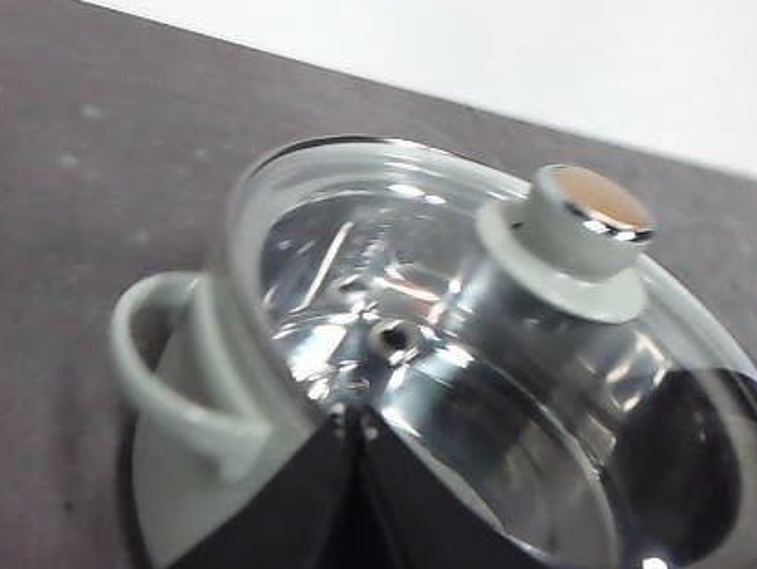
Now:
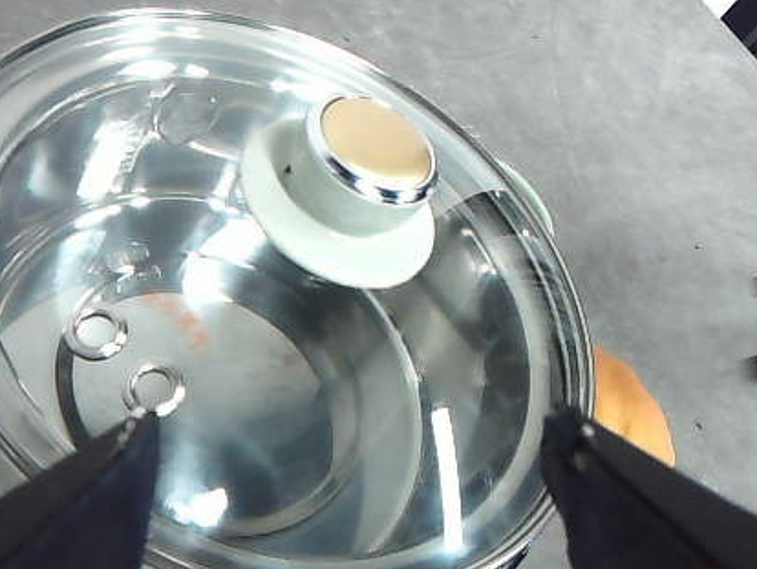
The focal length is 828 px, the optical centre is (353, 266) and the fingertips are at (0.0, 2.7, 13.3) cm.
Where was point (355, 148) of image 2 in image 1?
[584, 198]
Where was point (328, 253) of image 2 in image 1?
[551, 286]
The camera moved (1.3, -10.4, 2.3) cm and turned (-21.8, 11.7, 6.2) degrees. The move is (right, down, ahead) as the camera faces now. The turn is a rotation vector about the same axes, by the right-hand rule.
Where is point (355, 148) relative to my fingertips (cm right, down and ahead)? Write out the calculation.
Same point in image 1: (584, 198)
Lens distortion: small
Without the rotation = (584, 198) rotated by (21.8, -11.7, -6.2) degrees = (396, -157)
Parallax in y = -157 - 148 = -305 px
Pixels from centre = -157 - 266 = -423 px
Depth = (focal length · move down - pixels from centre · move ahead) / parallax = (828 · (-10.4) - (-423) · 2.3) / (-305) = (-8611.2 - (-972.9)) / (-305) = -7638.3 / (-305) = 25.0 cm
Right of the camera = (x - centre x) · depth / focal length = (355 - 353) · 25.0 / 828 = 0.1 cm
Down from the camera = (y - centre y) · depth / focal length = (148 - 266) · 25.0 / 828 = -3.6 cm
Offset = (right, down, depth) - fingertips = (0.1, -3.6, 25.0) - (0.0, 2.7, 13.3) = (0.1, -6.3, 11.7) cm
Would the fingertips close on that exact spot? no
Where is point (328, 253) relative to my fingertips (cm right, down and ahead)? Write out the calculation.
Same point in image 1: (551, 286)
Lens distortion: small
Without the rotation = (551, 286) rotated by (21.8, -11.7, -6.2) degrees = (367, -52)
Parallax in y = -52 - 253 = -305 px
Pixels from centre = -52 - 266 = -318 px
Depth = (focal length · move down - pixels from centre · move ahead) / parallax = (828 · (-10.4) - (-318) · 2.3) / (-305) = (-8611.2 - (-731.4)) / (-305) = -7879.8 / (-305) = 25.8 cm
Right of the camera = (x - centre x) · depth / focal length = (328 - 353) · 25.8 / 828 = -0.8 cm
Down from the camera = (y - centre y) · depth / focal length = (253 - 266) · 25.8 / 828 = -0.4 cm
Offset = (right, down, depth) - fingertips = (-0.8, -0.4, 25.8) - (0.0, 2.7, 13.3) = (-0.8, -3.1, 12.5) cm
Would the fingertips close on that exact spot? no
